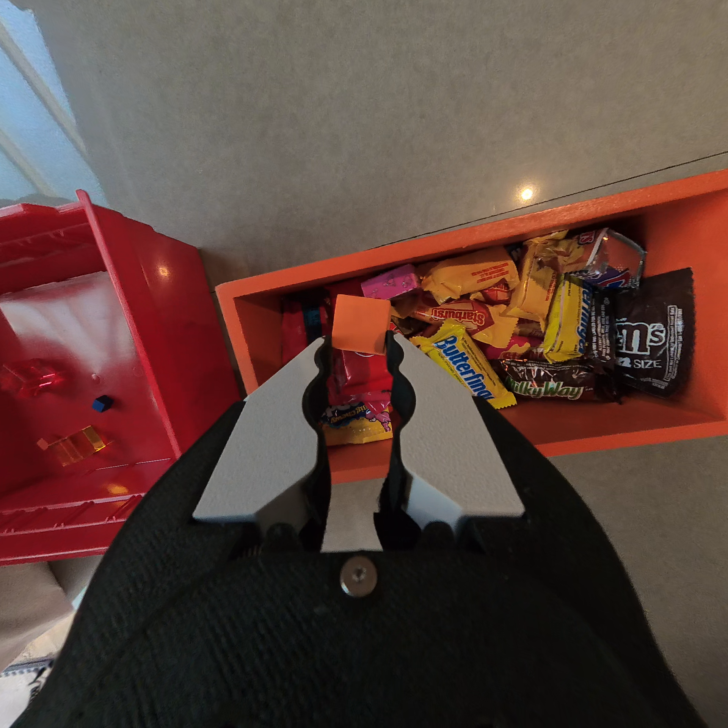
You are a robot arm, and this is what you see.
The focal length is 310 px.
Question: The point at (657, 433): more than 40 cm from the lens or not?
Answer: No

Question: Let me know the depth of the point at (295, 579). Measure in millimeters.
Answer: Roughly 50 mm

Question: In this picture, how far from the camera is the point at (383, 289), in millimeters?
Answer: Roughly 185 mm

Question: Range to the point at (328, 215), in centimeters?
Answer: Roughly 24 cm

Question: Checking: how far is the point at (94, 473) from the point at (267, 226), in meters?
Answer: Roughly 0.30 m

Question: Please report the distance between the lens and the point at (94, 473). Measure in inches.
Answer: Roughly 12 in

